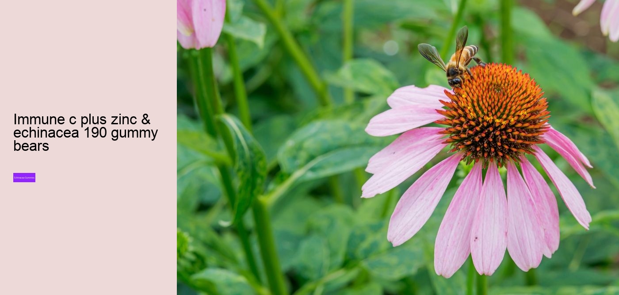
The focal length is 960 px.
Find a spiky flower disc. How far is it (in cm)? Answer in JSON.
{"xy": [495, 115], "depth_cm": 29.3}
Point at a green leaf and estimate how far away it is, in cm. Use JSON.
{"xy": [246, 165], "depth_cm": 32.9}
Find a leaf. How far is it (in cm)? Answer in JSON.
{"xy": [326, 143], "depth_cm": 35.8}
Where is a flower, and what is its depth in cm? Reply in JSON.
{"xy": [484, 143], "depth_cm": 28.6}
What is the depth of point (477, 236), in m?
0.265
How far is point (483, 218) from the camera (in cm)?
26.8
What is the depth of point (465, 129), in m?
0.291
